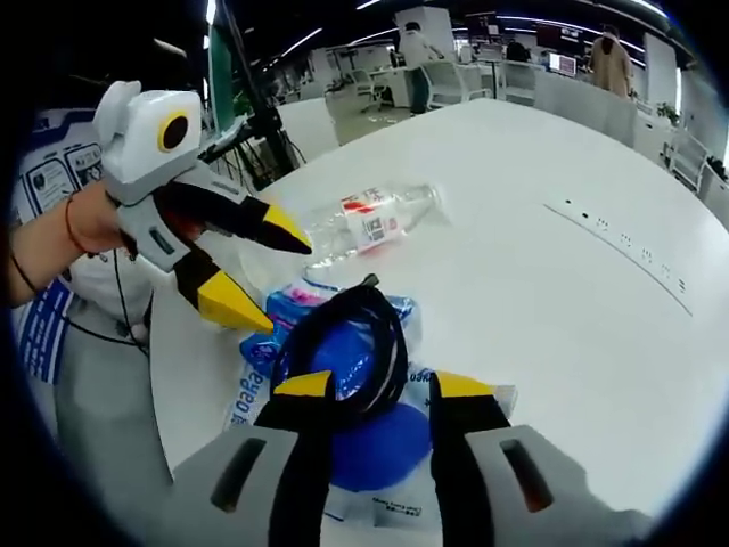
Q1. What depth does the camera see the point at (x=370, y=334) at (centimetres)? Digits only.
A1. 17.3

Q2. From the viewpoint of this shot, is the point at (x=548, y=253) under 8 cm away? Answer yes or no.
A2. No.

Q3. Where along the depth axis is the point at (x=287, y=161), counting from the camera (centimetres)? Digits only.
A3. 56.6

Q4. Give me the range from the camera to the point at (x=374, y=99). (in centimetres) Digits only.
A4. 367.5

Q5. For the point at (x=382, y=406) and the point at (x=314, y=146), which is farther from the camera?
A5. point at (x=314, y=146)

